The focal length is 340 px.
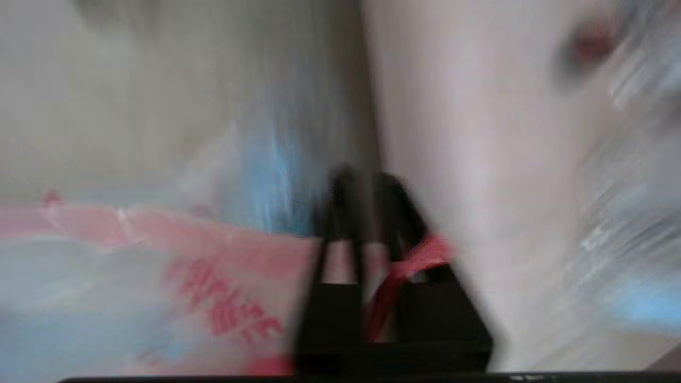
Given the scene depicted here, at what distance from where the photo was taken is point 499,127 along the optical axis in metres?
0.278
